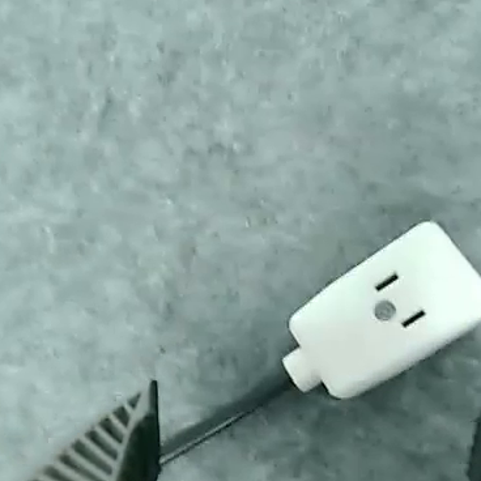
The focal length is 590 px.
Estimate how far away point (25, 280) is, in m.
0.211
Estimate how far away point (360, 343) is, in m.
0.161
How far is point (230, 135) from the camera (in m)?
0.211
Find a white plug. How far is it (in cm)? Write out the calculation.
Location: (417, 296)
Edge pixels: (291, 379), (467, 261)
Apparent size = sqrt((467 - 291)^2 + (379 - 261)^2) = 212 px
Real size ≈ 5.8 cm
Distance = focal length * real size / apparent size = 590 * 5.8 / 212 = 16.1 cm
